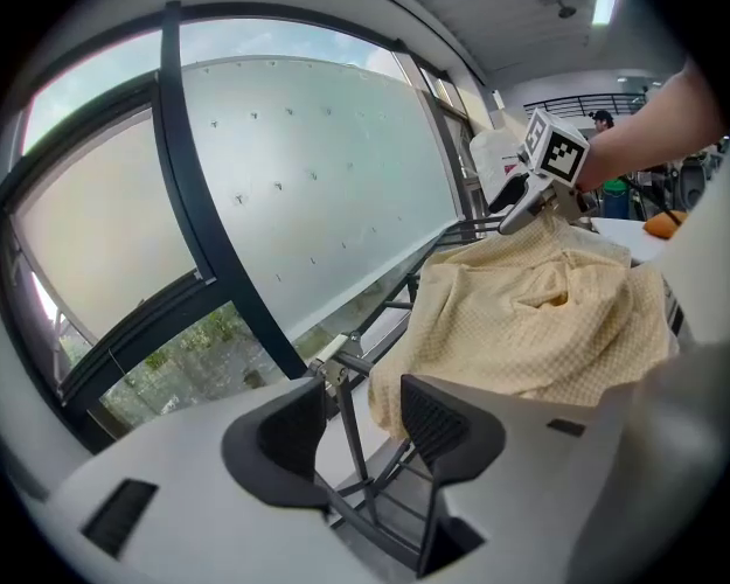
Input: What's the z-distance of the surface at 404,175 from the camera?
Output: The depth of the surface at 404,175 is 93.2 centimeters.
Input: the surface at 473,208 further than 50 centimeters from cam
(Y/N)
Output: Y
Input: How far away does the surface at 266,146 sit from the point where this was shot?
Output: The range from the camera to the surface at 266,146 is 48.2 centimeters.
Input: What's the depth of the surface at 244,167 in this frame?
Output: The surface at 244,167 has a depth from the camera of 45.5 centimeters.
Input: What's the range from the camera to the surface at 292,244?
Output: From where the picture was taken, the surface at 292,244 is about 60.4 centimeters away.
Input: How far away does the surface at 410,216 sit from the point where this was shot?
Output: By my estimate, the surface at 410,216 is 99.4 centimeters from the camera.
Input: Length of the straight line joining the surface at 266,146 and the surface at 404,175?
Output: The direct distance between the surface at 266,146 and the surface at 404,175 works out to 76.5 centimeters.
